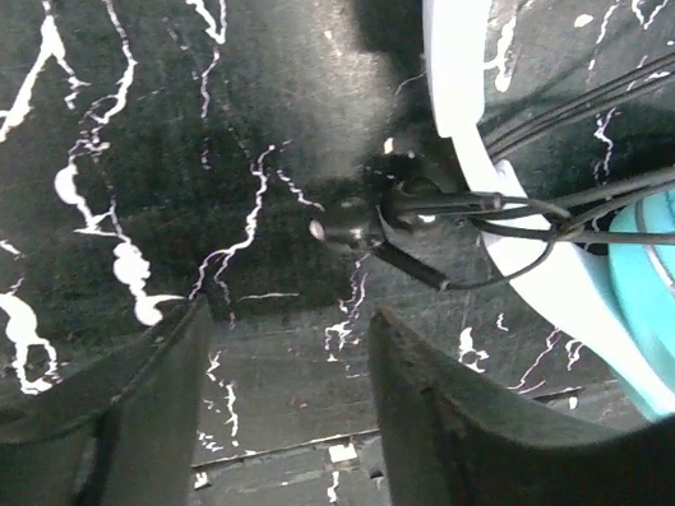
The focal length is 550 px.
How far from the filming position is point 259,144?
0.411ft

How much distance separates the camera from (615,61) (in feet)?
0.44

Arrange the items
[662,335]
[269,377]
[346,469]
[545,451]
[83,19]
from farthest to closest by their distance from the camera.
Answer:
[346,469] → [269,377] → [662,335] → [83,19] → [545,451]

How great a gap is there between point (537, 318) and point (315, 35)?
120 mm

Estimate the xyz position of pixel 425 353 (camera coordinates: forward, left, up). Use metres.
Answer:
(0.108, -0.017, -0.019)

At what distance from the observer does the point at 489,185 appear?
0.13m

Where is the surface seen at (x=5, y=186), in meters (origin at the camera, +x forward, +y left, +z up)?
(0.116, 0.074, 0.015)

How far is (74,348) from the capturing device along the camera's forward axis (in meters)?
0.15

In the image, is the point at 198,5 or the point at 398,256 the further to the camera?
the point at 398,256

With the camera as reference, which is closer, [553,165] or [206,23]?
[206,23]

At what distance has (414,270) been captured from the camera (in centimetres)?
14.3

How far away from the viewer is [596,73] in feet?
0.44

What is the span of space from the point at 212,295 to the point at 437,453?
0.08 metres

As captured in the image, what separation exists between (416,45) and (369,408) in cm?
12.4

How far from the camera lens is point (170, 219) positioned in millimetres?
131

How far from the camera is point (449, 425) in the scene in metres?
0.08

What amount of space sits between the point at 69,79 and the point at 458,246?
10.7cm

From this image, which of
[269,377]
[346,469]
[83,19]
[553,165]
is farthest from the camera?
[346,469]

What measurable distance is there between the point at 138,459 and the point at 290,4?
89mm

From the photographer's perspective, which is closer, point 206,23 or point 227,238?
point 206,23

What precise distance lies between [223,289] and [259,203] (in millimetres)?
29

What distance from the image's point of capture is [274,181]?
132 mm

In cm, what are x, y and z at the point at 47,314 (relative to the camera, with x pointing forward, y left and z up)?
(13.9, 7.6, -1.6)
